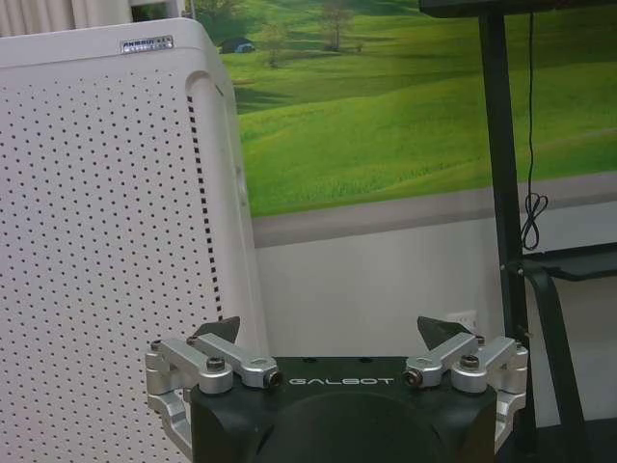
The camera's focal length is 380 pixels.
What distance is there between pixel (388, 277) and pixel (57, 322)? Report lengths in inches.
30.8in
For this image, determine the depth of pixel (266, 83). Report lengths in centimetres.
101.3cm
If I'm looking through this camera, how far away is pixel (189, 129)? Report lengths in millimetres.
512mm
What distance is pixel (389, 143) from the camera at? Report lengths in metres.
1.028m
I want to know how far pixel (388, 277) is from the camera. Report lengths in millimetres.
1057mm
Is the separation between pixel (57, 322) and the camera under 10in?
no
